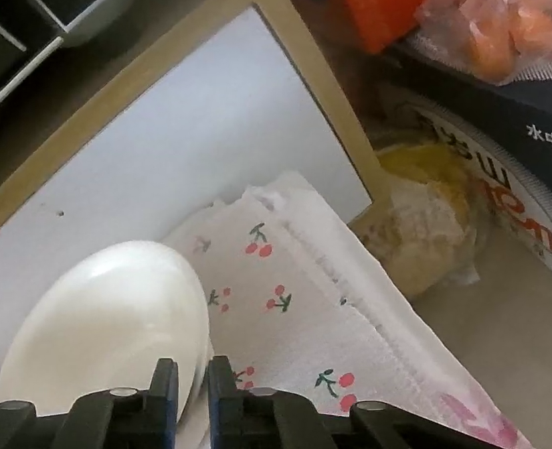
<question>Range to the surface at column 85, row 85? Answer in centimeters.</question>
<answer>Roughly 23.8 cm from the viewpoint.</answer>
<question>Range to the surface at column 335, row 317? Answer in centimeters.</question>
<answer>18.4 cm or so.</answer>
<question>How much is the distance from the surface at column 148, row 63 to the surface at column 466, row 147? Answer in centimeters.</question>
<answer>Around 32.6 cm, point to point.</answer>
